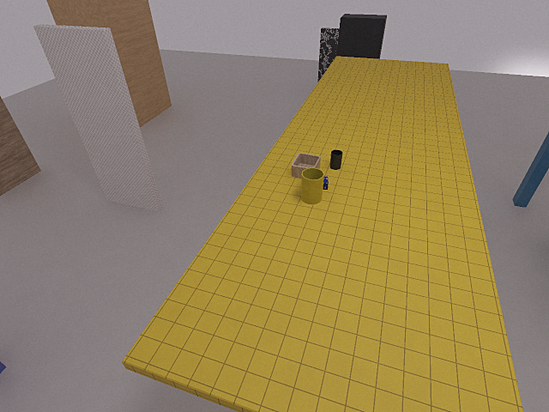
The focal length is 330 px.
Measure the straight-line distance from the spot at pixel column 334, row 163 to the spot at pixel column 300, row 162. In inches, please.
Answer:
4.2 in
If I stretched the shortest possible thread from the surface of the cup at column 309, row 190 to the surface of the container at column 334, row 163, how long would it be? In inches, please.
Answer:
5.3 in
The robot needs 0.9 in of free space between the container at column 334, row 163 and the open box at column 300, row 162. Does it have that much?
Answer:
Yes
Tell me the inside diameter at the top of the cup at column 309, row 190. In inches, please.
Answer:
2.1 in
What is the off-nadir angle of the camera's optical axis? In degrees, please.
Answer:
51°
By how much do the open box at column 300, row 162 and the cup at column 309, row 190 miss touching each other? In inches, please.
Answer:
2.2 in
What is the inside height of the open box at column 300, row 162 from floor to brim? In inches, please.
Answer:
1.4 in
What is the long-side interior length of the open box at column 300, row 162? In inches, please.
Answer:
2.8 in
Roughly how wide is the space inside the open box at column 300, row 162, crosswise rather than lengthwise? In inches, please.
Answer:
2.5 in
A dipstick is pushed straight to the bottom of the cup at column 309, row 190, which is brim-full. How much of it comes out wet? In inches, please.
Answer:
2.8 in
